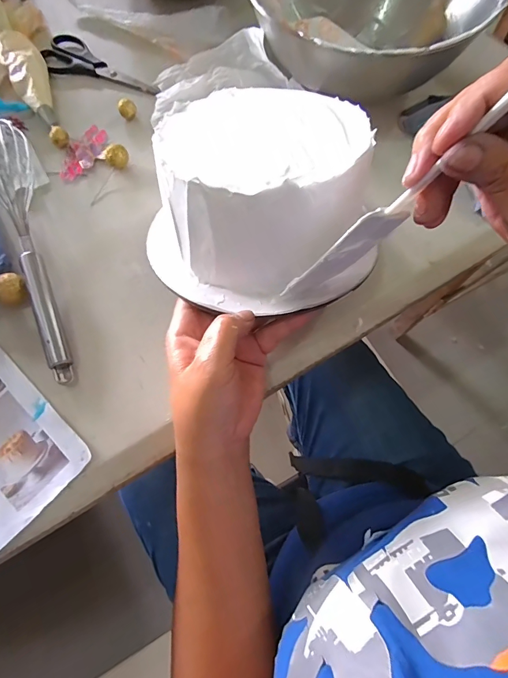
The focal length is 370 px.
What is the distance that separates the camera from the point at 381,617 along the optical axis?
203 mm

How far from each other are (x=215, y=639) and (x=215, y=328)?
21.9cm

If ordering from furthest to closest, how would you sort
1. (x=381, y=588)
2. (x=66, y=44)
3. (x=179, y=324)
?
(x=66, y=44), (x=179, y=324), (x=381, y=588)

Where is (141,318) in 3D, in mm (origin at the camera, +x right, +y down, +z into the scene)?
(-99, -18, 330)

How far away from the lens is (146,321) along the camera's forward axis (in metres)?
0.329

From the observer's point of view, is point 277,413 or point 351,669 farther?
point 277,413

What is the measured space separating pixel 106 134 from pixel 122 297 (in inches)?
7.94

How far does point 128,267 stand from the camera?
347mm

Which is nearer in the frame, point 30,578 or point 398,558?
point 398,558

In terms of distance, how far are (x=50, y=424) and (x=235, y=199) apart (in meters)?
0.221

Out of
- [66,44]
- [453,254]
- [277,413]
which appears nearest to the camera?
[453,254]

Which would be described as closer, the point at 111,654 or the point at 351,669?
the point at 351,669

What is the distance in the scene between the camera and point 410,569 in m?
0.222

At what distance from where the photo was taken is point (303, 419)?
56.6 centimetres

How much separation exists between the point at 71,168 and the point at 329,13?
35.5 centimetres

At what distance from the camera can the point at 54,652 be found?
102.6cm

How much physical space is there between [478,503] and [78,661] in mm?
1308

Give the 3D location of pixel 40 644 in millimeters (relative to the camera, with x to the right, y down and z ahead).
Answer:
(-577, 826, 1011)

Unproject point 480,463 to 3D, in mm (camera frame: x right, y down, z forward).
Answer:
(608, 335, 1006)

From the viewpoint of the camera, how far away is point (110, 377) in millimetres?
310

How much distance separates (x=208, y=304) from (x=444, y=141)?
17.0 cm

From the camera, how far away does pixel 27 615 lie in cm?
101.7

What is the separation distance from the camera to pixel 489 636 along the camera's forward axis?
18.4cm
